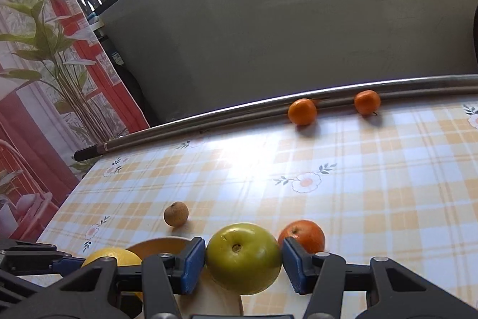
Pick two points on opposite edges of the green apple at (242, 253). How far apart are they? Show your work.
True span ≈ 3.9 cm
Edge pixels: (237, 222), (249, 295)
Span in pixels = √((249 - 237)² + (295 - 222)²) = 74 px
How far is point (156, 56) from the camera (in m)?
1.422
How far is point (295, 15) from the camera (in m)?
1.070
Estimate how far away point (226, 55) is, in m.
1.318
